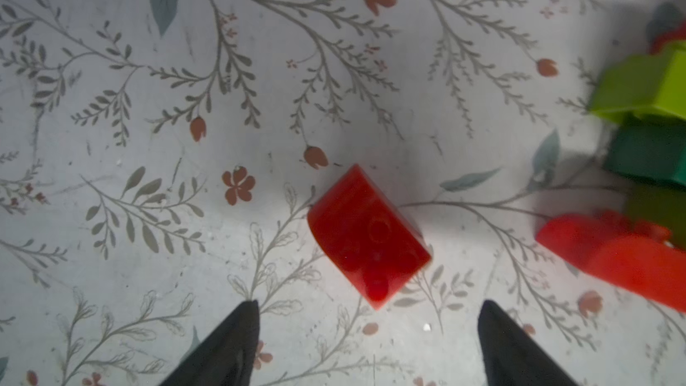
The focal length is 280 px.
Are my fingertips within 5.7 cm of the small rounded red brick at (x=366, y=237)? yes
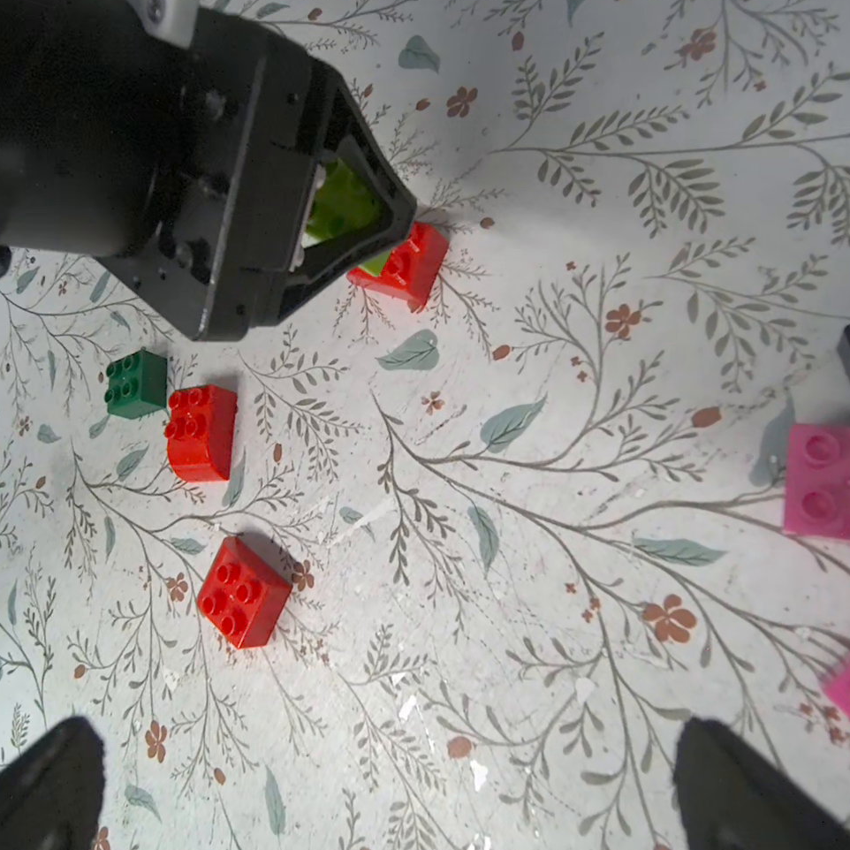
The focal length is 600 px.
Are my fingertips within 80 cm of the dark green brick at (x=136, y=388)? yes
